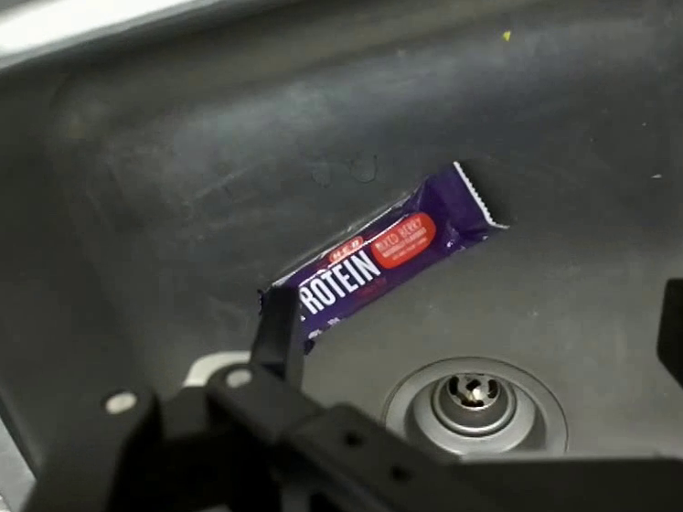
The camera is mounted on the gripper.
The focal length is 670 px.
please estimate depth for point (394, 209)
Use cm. Close to 35.7 centimetres.
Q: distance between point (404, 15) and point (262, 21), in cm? I'd say 6.9 centimetres.
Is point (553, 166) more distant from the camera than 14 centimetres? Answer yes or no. Yes
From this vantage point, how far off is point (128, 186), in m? Close to 0.375 metres.
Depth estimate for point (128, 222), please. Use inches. About 15.0 inches.
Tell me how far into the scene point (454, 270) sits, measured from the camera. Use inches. 14.7 inches or so.
